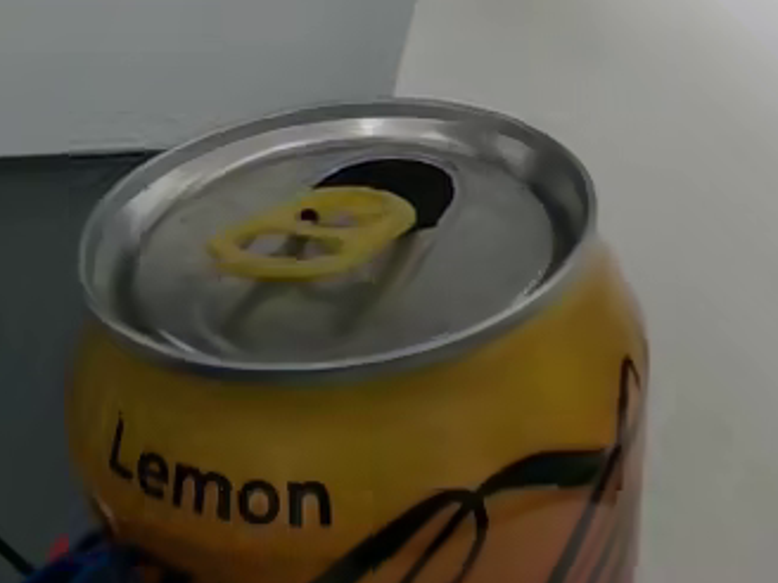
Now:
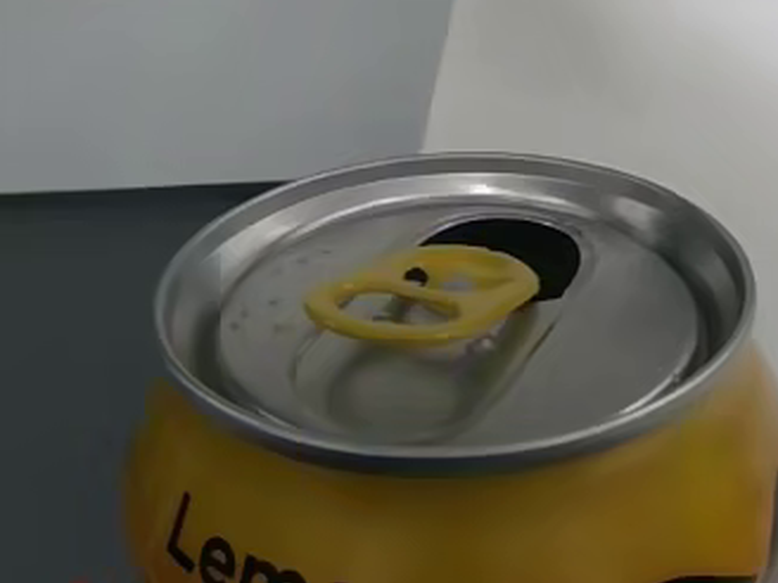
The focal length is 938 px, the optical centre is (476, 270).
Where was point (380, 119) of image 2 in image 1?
[361, 82]
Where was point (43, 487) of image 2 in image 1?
[29, 445]
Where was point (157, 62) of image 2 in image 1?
[137, 24]
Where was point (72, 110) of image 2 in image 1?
[52, 72]
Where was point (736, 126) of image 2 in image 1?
[691, 77]
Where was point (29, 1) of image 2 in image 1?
out of view
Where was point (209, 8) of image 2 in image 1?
out of view
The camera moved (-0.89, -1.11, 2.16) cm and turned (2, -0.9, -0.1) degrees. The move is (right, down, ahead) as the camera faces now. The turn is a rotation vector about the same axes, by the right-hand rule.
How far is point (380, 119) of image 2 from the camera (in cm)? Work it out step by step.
In image 1: (361, 82)
Lens distortion: small
Without the rotation = (361, 82) rotated by (-2, 0.9, 0.1) degrees = (377, 116)
Shift in x = 377 - 380 = -3 px, too small to triangulate
Estimated depth ~ 192.4 cm
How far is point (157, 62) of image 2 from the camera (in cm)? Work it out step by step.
In image 1: (137, 24)
Lens distortion: small
Without the rotation = (137, 24) rotated by (-2, 0.9, 0.1) degrees = (157, 59)
Shift in y = 59 - 62 = -3 px, too small to triangulate
Estimated depth ~ 184.2 cm
